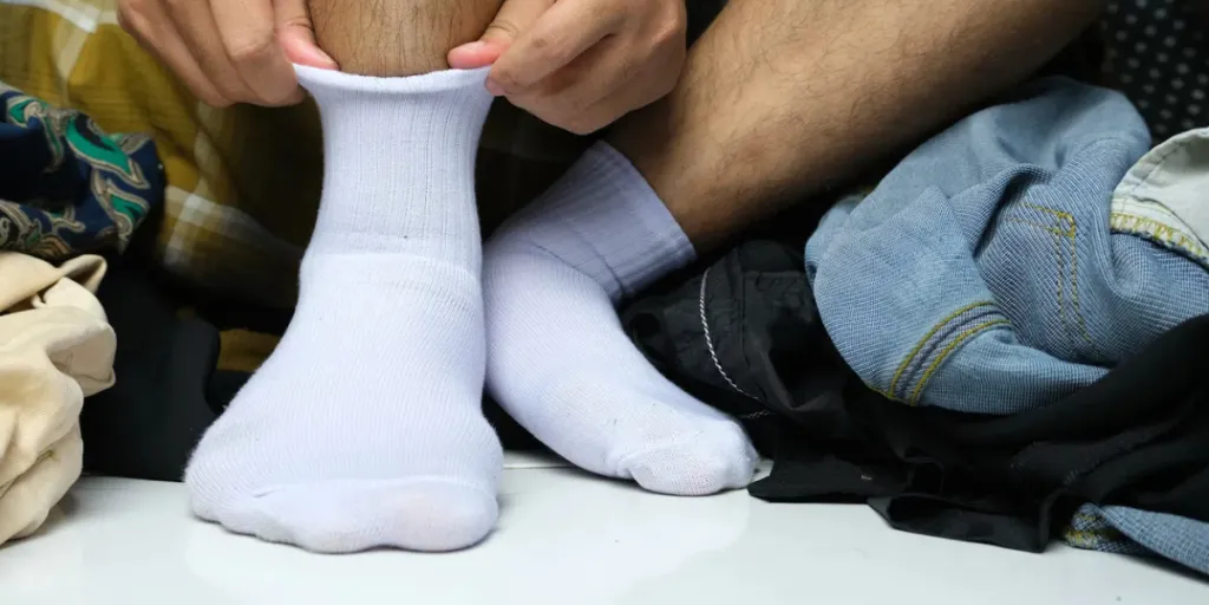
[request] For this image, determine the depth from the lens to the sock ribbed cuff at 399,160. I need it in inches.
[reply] ~28.7 in
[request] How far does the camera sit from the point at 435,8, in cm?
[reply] ~72.1 cm
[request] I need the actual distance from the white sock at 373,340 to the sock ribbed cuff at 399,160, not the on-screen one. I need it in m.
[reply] ~0.089 m
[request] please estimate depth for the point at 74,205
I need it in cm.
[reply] ~74.2 cm
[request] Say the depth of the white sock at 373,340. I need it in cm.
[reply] ~68.9 cm
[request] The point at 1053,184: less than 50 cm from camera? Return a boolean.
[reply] false
